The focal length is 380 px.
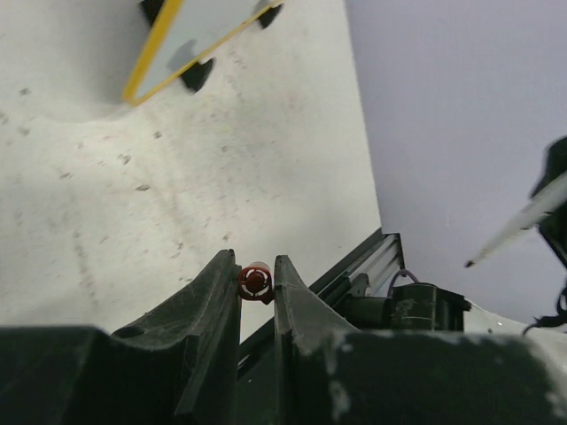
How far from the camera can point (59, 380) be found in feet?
0.101

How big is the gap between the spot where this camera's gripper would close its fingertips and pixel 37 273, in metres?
0.138

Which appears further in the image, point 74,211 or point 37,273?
point 74,211

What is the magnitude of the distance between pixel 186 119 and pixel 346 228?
1.099 feet

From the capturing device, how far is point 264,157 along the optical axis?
1.339 feet

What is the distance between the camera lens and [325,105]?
0.554 m

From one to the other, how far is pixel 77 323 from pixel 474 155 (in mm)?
668

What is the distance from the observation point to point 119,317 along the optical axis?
0.806 feet

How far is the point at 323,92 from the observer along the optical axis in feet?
1.817

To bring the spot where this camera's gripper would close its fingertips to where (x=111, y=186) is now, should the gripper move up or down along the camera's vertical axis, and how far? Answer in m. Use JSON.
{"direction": "up", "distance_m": 0.036}

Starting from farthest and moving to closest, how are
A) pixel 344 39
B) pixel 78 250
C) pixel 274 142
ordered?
1. pixel 344 39
2. pixel 274 142
3. pixel 78 250

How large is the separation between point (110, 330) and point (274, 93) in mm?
305

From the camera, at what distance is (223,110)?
0.357 metres

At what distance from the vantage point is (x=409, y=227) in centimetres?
76.4

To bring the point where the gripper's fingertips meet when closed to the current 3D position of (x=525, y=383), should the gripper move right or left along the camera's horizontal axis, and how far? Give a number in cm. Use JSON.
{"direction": "right", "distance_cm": 3.1}

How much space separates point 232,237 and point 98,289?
0.138 metres

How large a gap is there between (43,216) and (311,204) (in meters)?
0.328

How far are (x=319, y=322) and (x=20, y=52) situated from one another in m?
0.231

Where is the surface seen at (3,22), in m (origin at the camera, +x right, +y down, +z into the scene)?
(-0.153, -0.104, 0.203)

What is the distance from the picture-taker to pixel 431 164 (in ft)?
2.358

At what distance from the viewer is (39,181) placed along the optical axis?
0.693 feet

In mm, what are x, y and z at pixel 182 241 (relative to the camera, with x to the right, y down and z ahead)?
(-80, 23, 299)

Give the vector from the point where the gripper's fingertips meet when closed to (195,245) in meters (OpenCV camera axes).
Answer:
(-0.061, 0.008, 0.162)

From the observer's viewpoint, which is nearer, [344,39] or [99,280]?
[99,280]

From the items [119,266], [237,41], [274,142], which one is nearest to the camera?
[119,266]

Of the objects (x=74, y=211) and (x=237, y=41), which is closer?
(x=74, y=211)

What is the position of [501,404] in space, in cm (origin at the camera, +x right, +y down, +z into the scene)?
(1.7, 1.5, 3.0)
